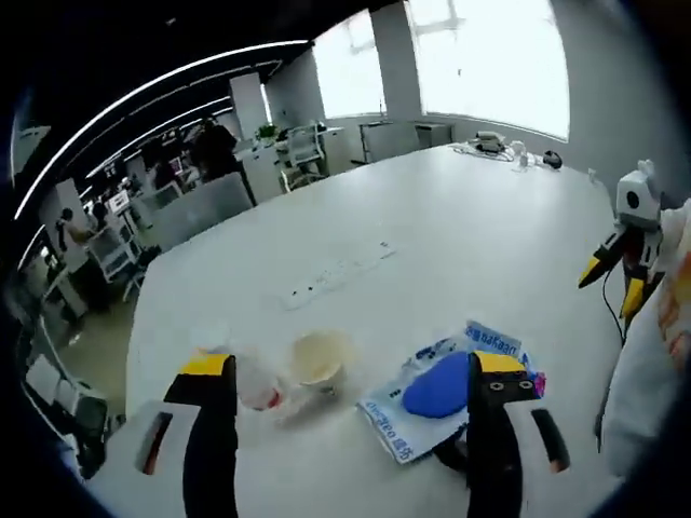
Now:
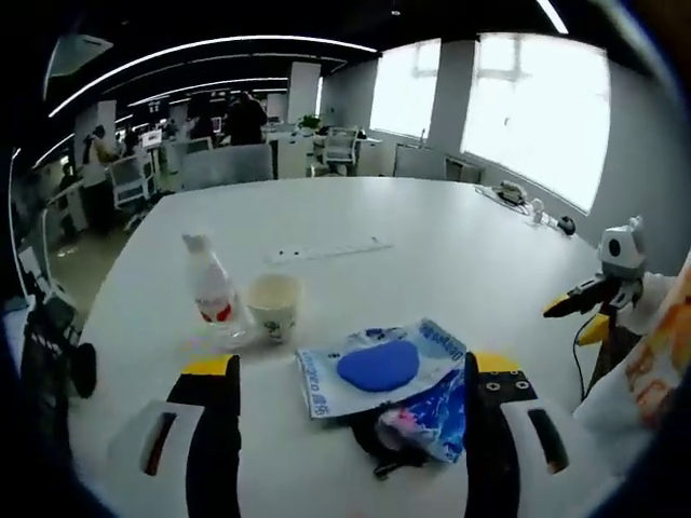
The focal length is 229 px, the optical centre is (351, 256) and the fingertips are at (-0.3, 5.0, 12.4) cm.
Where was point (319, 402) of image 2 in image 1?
[400, 447]
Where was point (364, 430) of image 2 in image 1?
[452, 457]
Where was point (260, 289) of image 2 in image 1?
[302, 359]
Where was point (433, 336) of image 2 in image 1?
[482, 337]
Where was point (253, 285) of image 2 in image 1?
[291, 357]
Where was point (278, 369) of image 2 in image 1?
[346, 427]
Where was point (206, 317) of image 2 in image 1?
[258, 409]
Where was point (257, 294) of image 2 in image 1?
[298, 363]
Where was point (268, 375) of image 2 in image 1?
[337, 434]
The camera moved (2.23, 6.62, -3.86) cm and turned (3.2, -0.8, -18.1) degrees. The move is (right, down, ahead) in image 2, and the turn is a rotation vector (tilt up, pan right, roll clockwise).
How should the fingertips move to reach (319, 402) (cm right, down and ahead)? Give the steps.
Match in image 1: (400, 447)
Lens distortion: too large to triangulate
Depth ~ 20.5 cm
Right of the camera ~ -3.5 cm
Down from the camera ~ 15.6 cm
Offset = (right, down, depth) - fingertips = (-3.5, 15.6, 20.5) - (-0.3, 5.0, 12.4) = (-3.2, 10.6, 8.1) cm
Between the fingers? no
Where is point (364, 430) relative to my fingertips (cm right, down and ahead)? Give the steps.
Match in image 1: (452, 457)
Lens distortion: too large to triangulate
Depth ~ 19.7 cm
Right of the camera ~ 1.4 cm
Down from the camera ~ 19.0 cm
Offset = (right, down, depth) - fingertips = (1.4, 19.0, 19.7) - (-0.3, 5.0, 12.4) = (1.7, 14.0, 7.3) cm
Between the fingers? no
